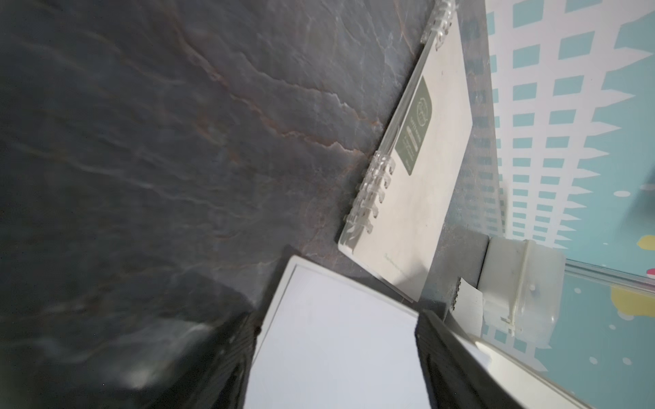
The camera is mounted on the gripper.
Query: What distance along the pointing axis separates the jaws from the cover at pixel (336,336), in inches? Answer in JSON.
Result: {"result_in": 1.0}
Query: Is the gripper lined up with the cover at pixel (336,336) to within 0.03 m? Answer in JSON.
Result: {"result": false}
